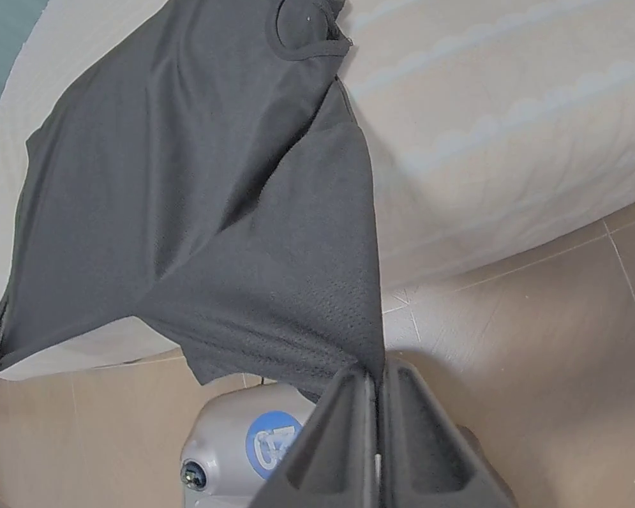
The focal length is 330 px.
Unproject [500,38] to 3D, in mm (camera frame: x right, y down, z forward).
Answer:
(136, -159, 190)

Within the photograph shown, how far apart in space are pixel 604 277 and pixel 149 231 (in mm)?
684

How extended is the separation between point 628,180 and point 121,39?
71.8 cm

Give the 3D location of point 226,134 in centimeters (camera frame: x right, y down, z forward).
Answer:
(-8.2, -10.1, 27.4)

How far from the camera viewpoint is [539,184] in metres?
0.203

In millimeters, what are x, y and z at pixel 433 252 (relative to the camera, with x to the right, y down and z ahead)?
(100, 0, 275)

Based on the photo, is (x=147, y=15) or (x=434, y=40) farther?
(x=147, y=15)

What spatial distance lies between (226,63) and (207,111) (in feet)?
0.189

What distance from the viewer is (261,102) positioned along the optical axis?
0.841ft

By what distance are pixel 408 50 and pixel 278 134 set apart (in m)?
0.124

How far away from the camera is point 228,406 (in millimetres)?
473

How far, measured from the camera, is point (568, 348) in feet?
1.570

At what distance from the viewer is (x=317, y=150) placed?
0.651 ft

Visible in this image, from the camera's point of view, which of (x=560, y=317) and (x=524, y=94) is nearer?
(x=524, y=94)

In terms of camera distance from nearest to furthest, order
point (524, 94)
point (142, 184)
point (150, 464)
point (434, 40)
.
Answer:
point (524, 94), point (434, 40), point (142, 184), point (150, 464)

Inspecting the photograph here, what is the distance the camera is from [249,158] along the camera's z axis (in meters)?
0.227

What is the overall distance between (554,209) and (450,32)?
170 mm

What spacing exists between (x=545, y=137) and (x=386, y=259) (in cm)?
15.7

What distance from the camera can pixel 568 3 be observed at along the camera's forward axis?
0.167 metres

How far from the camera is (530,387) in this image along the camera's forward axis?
50.0 cm

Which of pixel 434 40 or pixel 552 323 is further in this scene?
pixel 552 323

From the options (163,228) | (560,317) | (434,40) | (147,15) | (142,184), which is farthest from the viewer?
(560,317)

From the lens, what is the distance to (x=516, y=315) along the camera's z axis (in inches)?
20.91
